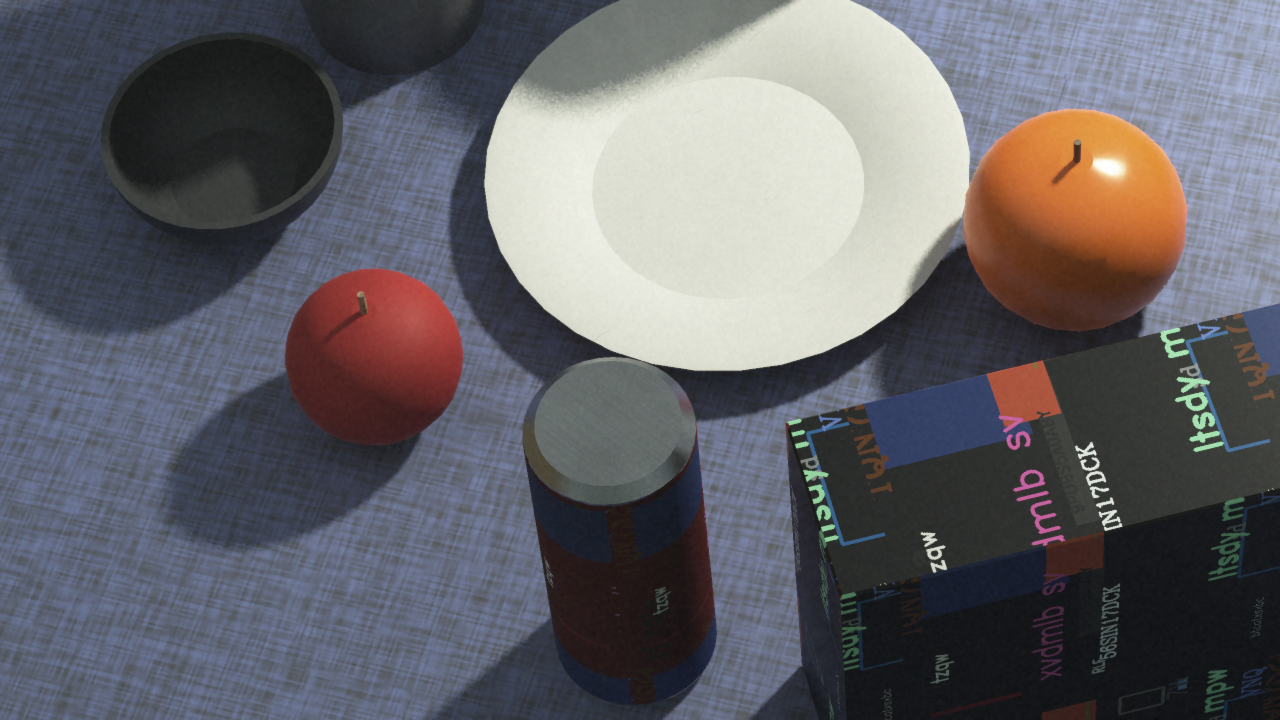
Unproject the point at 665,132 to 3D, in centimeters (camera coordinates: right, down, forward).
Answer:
(0.9, -8.1, 152.8)

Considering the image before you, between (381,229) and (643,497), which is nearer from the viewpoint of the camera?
(643,497)

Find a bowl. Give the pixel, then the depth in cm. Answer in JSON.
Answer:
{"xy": [223, 137], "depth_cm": 154.0}

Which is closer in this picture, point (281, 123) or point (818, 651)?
point (818, 651)

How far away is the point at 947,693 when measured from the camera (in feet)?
4.319

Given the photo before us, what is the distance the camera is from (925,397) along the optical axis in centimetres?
128.9

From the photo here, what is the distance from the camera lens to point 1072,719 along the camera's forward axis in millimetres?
1350

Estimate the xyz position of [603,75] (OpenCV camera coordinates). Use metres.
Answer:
(-0.013, -0.101, 1.536)

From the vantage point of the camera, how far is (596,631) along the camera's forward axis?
53.75 inches

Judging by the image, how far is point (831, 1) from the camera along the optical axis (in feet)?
5.058

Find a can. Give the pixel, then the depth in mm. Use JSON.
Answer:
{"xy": [622, 529], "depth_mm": 1310}

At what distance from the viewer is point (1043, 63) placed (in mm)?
1539

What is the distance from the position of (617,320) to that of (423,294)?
0.072 metres

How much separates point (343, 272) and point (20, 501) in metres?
0.139

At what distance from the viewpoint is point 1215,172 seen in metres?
1.508

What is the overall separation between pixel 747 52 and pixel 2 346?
28.3 centimetres

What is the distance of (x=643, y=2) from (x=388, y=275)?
16.6cm

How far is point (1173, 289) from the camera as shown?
1483 mm
